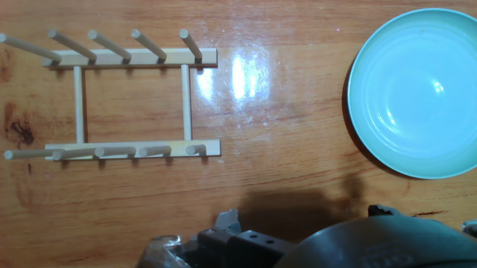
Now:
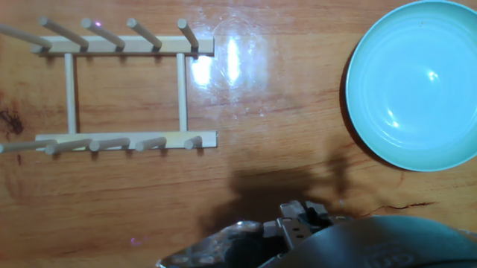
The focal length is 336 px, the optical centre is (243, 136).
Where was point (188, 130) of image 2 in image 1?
[192, 139]
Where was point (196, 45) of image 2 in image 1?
[199, 56]
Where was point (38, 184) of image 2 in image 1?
[47, 194]
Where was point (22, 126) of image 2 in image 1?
[33, 137]
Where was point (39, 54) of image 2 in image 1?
[49, 68]
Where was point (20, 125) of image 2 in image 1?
[31, 136]
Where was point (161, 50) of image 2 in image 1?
[166, 62]
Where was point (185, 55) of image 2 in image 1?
[190, 66]
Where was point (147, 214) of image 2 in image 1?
[152, 223]
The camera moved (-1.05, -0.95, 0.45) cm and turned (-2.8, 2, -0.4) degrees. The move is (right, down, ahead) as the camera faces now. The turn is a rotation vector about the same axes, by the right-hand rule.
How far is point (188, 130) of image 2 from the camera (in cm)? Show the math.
Match in image 1: (192, 139)
Lens distortion: small
With the camera's turn undone = (192, 139) rotated by (2.8, -2, 0.4) degrees = (180, 122)
Parallax in x = 180 - 188 = -8 px, too small to triangulate
Estimated depth ≈ 41.8 cm
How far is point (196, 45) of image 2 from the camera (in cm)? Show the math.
Match in image 1: (199, 56)
Lens distortion: small
With the camera's turn undone = (199, 56) rotated by (2.8, -2, 0.4) degrees = (187, 38)
Parallax in x = 187 - 196 = -9 px, too small to triangulate
Estimated depth ≈ 38.4 cm
